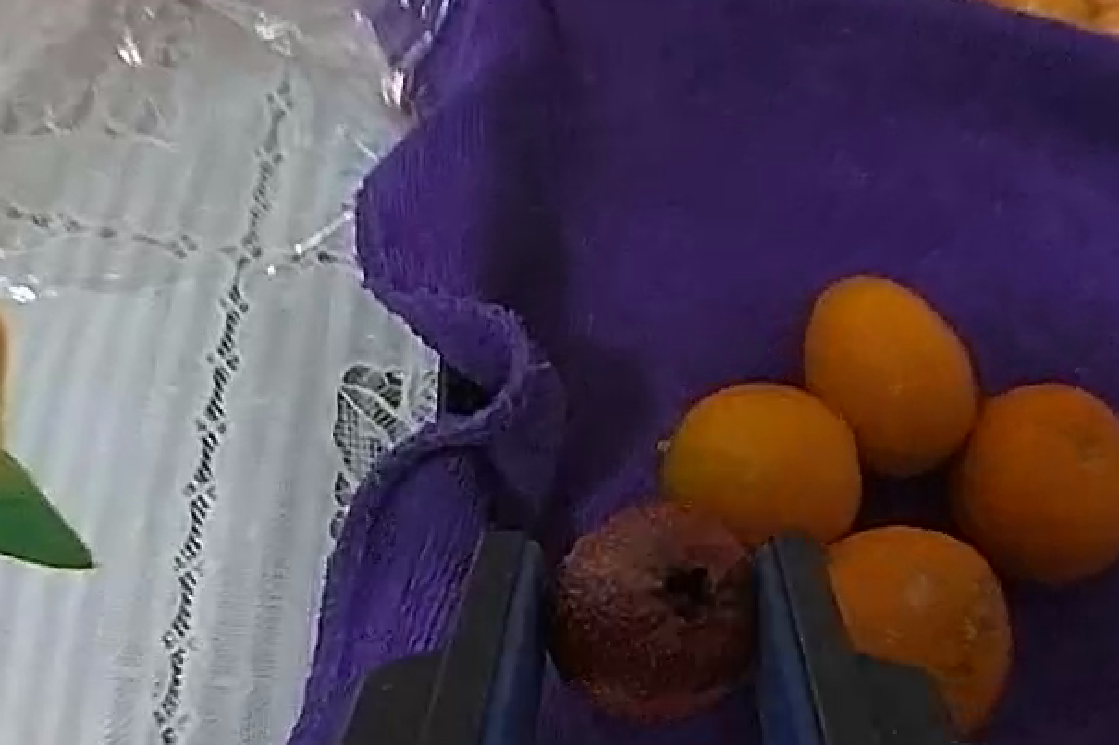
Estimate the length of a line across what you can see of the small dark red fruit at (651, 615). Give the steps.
Actual size ≈ 2.3 cm
Opposite edges: (651, 503), (651, 721)
Size in the image = 721 − 503 = 218 px
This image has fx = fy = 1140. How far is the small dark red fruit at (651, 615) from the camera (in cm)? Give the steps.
Depth = focal length × actual size ÷ size in the image = 1140 × 2.3 ÷ 218 = 12.0 cm
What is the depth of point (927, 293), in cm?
24.9
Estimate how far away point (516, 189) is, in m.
0.21
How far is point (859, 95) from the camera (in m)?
0.26
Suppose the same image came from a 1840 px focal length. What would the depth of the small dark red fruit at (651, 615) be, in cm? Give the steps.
Depth = focal length × actual size ÷ size in the image = 1840 × 2.3 ÷ 218 = 19.4 cm
